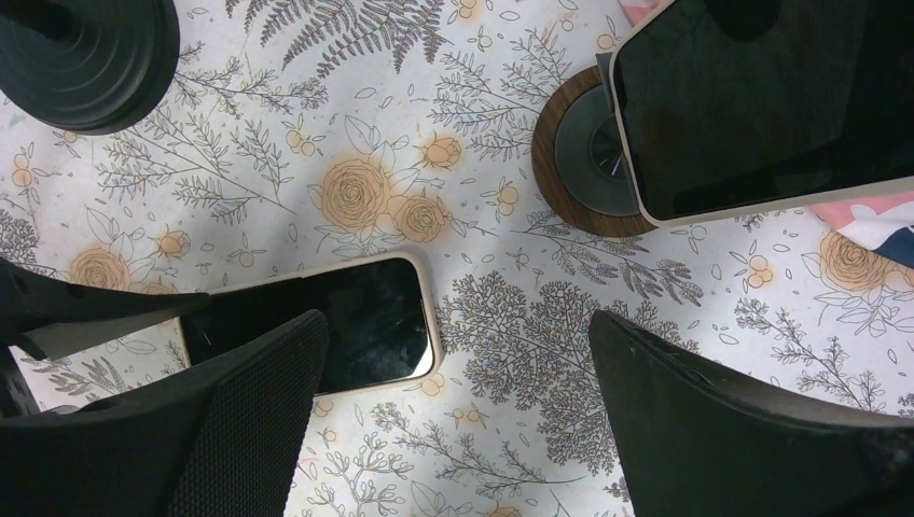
(1) does the tool need to go right to center on the round brown-edged disc
Reply YES or NO.
Solution: YES.
(2) Ignoring left-right and up-down, how far ahead of the fingers along the approach axis is the round brown-edged disc in cm?
Solution: 9.7 centimetres or so.
(3) In this image, how far are the gripper's fingertips from the phone stand at (585,185) in cm?
Solution: 13.3 centimetres, roughly.
